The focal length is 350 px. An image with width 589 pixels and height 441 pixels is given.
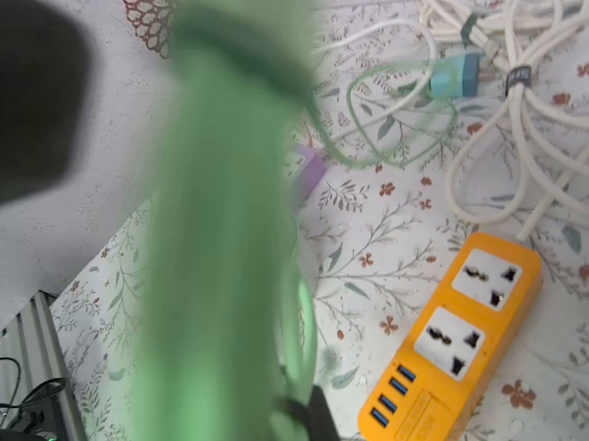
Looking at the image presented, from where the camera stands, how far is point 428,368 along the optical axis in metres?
0.228

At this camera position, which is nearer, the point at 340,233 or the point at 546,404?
the point at 546,404

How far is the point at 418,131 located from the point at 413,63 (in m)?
0.126

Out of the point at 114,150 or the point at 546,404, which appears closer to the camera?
the point at 546,404

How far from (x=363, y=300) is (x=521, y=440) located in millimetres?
136

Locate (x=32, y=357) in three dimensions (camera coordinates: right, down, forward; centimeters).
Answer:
(-37.4, 18.1, 49.3)

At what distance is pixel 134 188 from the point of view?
0.654 m

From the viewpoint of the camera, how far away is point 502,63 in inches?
13.51

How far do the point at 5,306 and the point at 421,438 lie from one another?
2.202 feet

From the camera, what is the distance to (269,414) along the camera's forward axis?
0.079 metres

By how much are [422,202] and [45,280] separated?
632 mm

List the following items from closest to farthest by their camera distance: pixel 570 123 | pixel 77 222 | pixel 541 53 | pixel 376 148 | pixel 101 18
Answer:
pixel 570 123
pixel 541 53
pixel 376 148
pixel 101 18
pixel 77 222

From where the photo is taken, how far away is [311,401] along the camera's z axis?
0.086 m

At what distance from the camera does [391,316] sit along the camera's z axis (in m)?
0.289

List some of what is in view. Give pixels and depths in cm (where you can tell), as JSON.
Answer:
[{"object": "purple power strip", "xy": [306, 169], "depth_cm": 40.1}, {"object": "bundled green cable", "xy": [216, 228]}]

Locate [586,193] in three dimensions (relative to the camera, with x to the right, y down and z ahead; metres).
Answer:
(0.227, -0.020, 0.268)

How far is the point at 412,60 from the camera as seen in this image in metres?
0.460

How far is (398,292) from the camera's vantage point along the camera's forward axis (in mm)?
298
